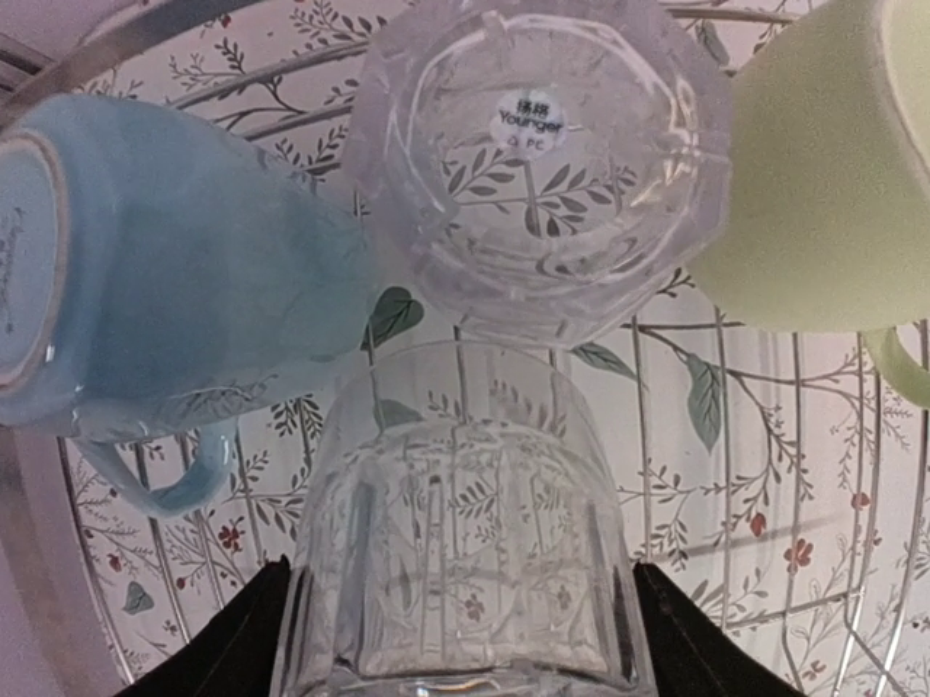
**Question:** Were the light blue mug at (185, 291) and the pale yellow-green mug at (821, 250) swapped, would the camera then see the light blue mug at (185, 291) to the left or right of the pale yellow-green mug at (821, 250)?
**Answer:** right

**Question:** Which of the pale yellow-green mug at (821, 250) or the light blue mug at (185, 291) would a right-to-left scan of the image pass over second?
**Answer:** the light blue mug

